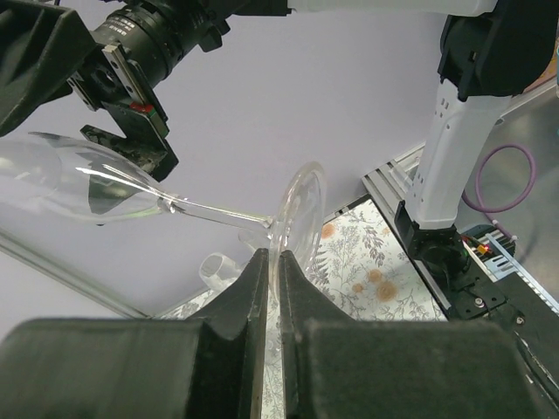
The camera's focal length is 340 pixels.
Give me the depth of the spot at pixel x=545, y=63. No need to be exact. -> Maybe 12 in.
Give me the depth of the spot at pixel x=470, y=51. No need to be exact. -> Maybe 12 in.
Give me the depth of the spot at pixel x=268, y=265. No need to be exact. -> Maybe 5 in.
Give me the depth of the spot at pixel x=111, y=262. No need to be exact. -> Maybe 33 in.
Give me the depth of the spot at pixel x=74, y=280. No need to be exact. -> Maybe 33 in.
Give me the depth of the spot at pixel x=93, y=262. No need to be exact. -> Maybe 33 in.
